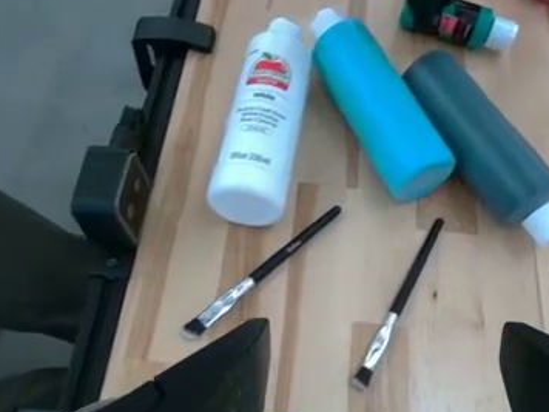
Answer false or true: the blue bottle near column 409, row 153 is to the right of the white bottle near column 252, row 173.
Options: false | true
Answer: true
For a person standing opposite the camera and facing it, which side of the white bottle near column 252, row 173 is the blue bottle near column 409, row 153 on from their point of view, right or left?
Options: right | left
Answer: left
